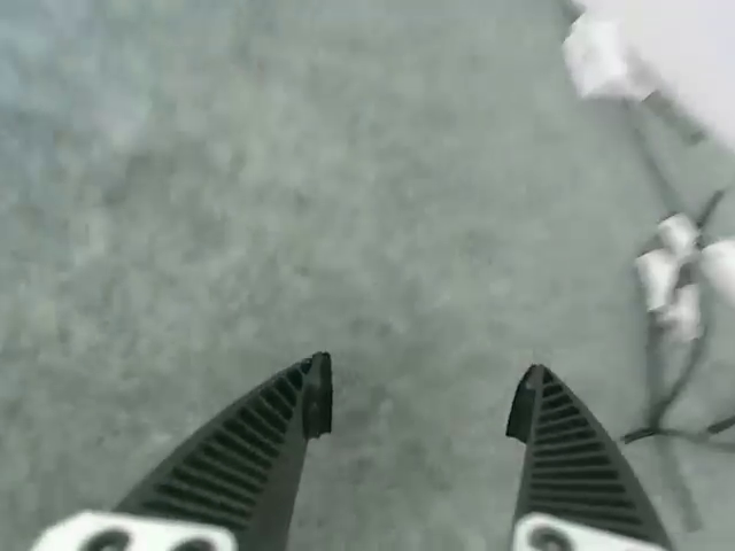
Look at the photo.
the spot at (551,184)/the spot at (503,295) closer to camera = The spot at (503,295)
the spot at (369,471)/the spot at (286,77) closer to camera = The spot at (369,471)
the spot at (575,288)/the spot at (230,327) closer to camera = The spot at (230,327)
